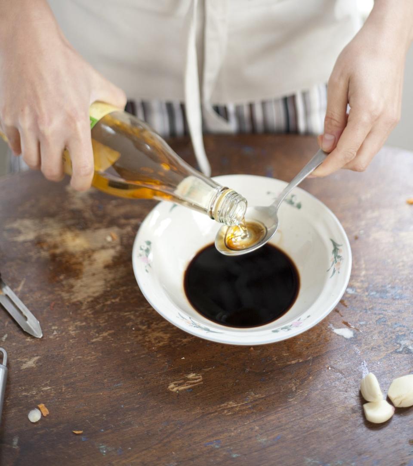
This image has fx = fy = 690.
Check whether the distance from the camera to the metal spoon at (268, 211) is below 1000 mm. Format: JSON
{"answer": true}
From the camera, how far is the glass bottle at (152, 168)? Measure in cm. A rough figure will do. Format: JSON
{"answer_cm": 62}
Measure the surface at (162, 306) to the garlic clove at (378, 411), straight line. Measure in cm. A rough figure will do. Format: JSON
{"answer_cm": 18}
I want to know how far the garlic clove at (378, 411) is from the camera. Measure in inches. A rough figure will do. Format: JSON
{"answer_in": 20}
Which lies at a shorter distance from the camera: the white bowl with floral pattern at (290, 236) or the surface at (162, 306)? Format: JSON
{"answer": "surface at (162, 306)"}
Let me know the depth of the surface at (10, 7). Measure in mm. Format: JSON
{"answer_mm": 612}
